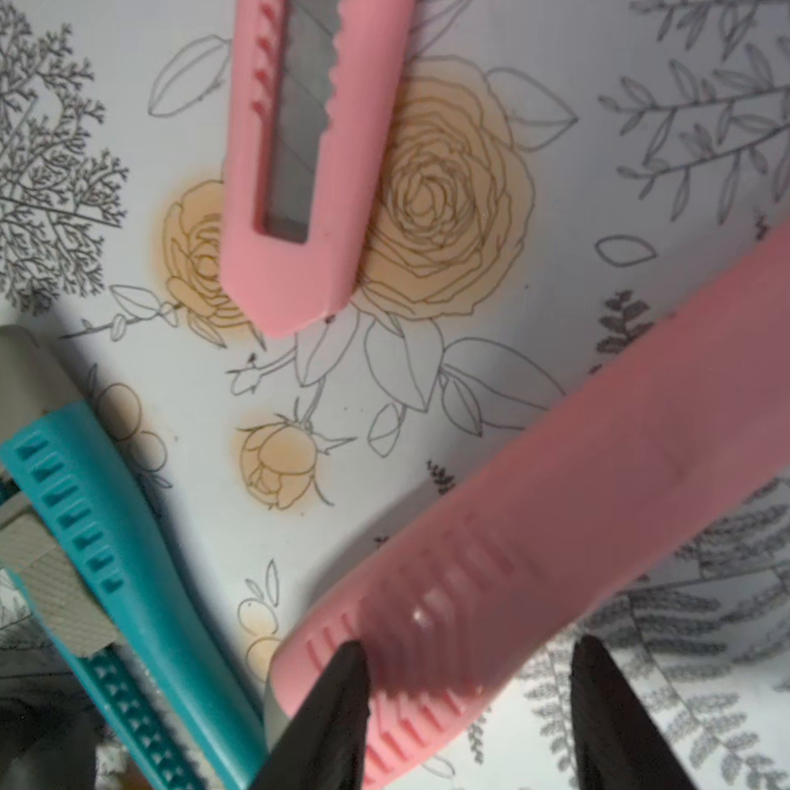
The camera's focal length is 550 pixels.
which closer to fingertip, the pink art knife near column 690, row 440 or the teal knife near column 98, row 542
Tell me briefly.
=> The pink art knife — that one's closer.
